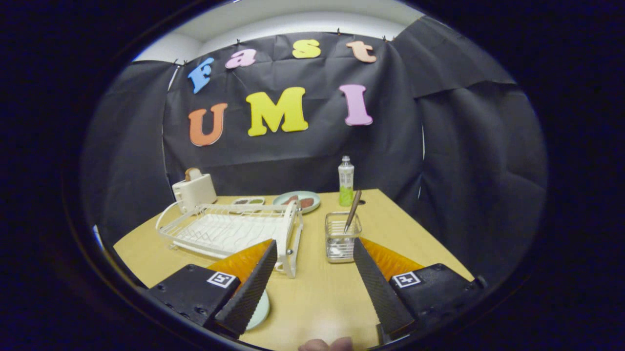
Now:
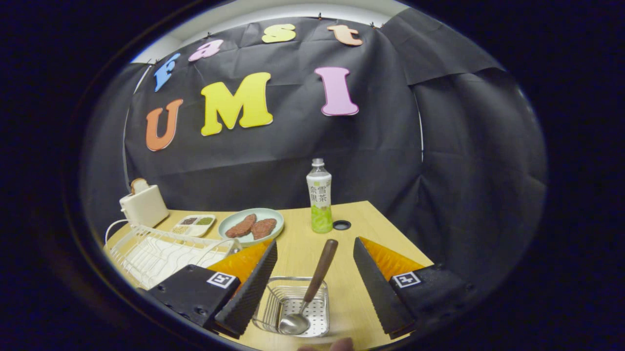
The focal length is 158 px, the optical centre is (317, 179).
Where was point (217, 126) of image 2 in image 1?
[262, 129]
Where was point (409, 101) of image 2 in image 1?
[414, 111]
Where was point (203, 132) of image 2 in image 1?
[250, 133]
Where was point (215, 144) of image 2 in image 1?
[259, 143]
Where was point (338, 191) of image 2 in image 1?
[357, 181]
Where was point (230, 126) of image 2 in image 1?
[274, 130]
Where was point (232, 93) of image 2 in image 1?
[274, 103]
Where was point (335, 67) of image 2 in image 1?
[355, 84]
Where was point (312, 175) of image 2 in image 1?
[343, 166]
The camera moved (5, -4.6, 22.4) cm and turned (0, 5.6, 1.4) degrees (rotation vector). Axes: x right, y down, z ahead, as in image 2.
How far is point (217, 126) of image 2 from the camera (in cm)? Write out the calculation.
Same point in image 1: (262, 129)
Lens distortion: too large to triangulate
Depth by eye: about 56.0 cm
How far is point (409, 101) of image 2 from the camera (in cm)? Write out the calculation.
Same point in image 1: (414, 111)
Lens distortion: too large to triangulate
Depth by eye: about 60.8 cm
